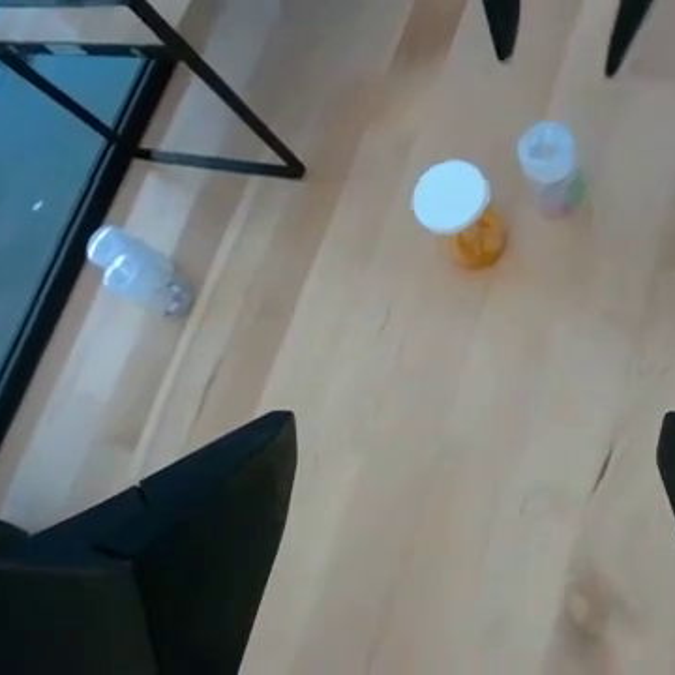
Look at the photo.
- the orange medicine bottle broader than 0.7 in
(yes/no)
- yes
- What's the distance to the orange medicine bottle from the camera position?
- ~13.9 in
